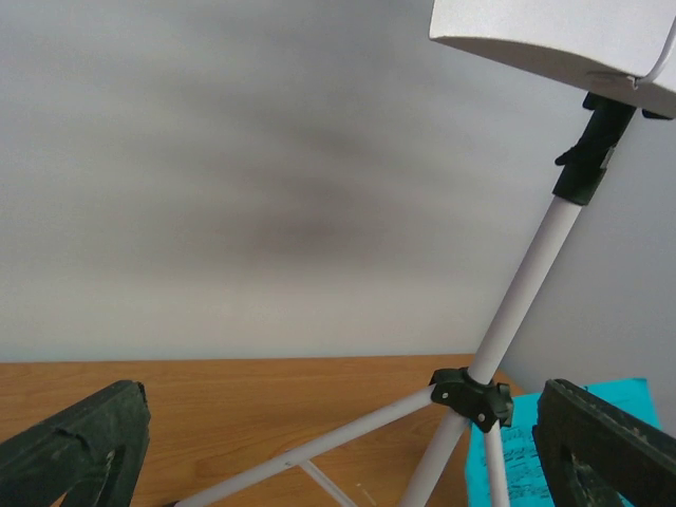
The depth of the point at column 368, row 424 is 34.5 centimeters.
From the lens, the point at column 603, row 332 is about 79.4 centimeters away.
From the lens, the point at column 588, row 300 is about 82.5 centimeters away.
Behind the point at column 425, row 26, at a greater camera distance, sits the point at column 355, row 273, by 14.4 centimeters.
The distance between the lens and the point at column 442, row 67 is 60.7 centimeters.
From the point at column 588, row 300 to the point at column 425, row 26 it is 61.8 centimeters.
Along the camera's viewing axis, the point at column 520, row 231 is 85.4 centimeters out.
